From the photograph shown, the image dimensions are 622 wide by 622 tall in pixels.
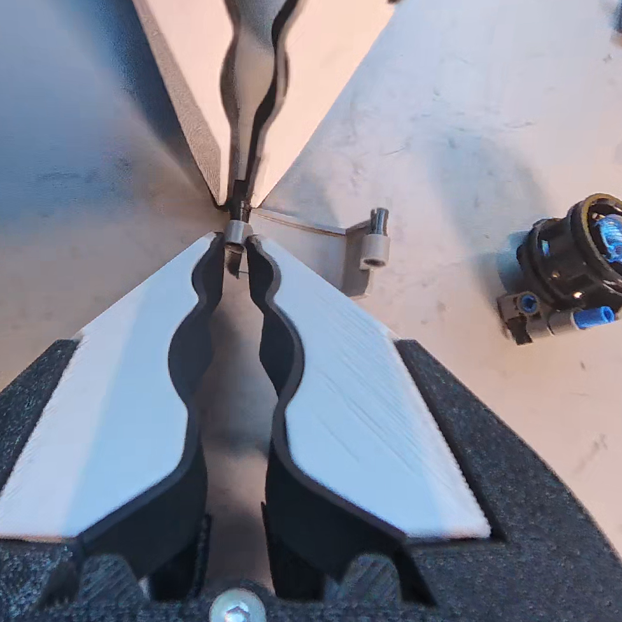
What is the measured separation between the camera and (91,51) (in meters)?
0.151

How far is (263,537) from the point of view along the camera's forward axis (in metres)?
0.142

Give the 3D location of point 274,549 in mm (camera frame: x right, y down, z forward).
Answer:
(-12, 64, 142)

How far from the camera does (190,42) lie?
0.377 ft

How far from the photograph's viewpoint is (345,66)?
0.125 m

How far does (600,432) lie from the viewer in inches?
7.24

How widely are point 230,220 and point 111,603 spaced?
119mm

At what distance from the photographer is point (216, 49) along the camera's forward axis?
0.117 m

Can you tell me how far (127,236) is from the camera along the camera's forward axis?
14.4 cm

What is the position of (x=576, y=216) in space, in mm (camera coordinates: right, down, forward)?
(72, -27, 154)

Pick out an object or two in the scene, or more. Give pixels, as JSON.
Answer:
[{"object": "bracket", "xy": [350, 248]}]

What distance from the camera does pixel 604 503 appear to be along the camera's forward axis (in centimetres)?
17.9
